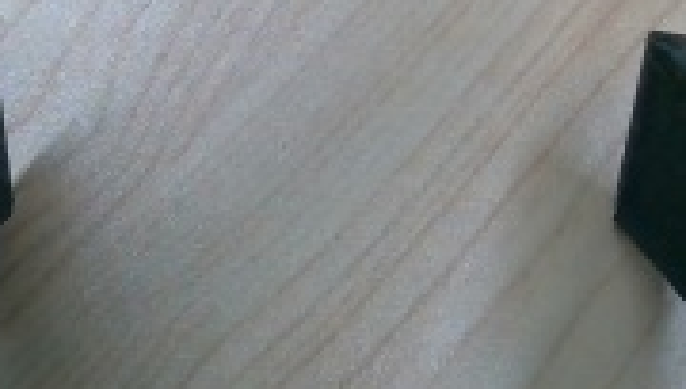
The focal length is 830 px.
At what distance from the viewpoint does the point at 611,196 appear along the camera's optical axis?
4.23 inches

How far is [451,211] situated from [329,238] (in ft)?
0.051

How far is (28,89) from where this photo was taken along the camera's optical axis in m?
0.104

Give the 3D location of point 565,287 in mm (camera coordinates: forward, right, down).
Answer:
(103, 26, 11)

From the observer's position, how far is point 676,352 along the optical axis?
0.102 metres

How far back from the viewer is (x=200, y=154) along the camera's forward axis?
4.07 inches

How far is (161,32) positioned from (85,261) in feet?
0.106

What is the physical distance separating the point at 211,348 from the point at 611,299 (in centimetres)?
4.7

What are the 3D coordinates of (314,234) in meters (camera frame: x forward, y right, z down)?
(0.102, -0.004, 0.005)

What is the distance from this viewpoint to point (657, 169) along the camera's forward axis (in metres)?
0.087

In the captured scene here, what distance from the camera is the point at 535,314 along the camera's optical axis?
10.1 cm

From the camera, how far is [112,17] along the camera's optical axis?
0.109 meters

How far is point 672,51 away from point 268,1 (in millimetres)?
53

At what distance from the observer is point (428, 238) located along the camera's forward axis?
0.338 feet

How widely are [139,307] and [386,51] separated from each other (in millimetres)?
46

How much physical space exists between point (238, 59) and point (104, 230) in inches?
1.12

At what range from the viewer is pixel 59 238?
0.098 m

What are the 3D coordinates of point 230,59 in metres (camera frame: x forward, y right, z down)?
(0.108, -0.015, -0.018)
